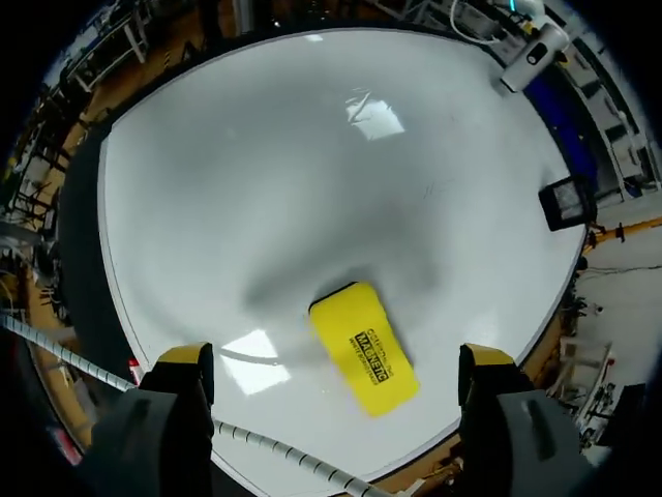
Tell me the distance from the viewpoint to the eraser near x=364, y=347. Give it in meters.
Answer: The camera is 0.143 m from the eraser near x=364, y=347.
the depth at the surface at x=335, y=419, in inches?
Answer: That's 6.2 in.
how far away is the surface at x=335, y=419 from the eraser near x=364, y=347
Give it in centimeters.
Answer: The distance is about 8.9 cm.
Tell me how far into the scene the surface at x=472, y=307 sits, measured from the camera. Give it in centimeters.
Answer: 18.9 cm.
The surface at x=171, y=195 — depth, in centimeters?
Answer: 15.8 cm or so.
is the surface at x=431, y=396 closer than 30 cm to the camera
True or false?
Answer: True.
